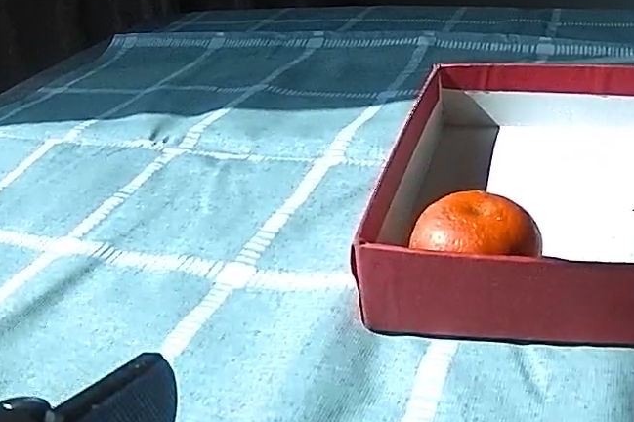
<question>Suppose the image is mirrored across its horizontal midline. Is the cloth @ (172, 191) then left or right of centre?</question>
<answer>left</answer>
<question>If you faced the camera, which of your ears, right or left, would be nearer to the cloth @ (172, 191)?</question>
<answer>right</answer>
<question>Between saying the tangerine @ (471, 222) is on the photo's right and saying it is on the photo's left, which is accurate, the first or the second?</question>
<answer>the first</answer>
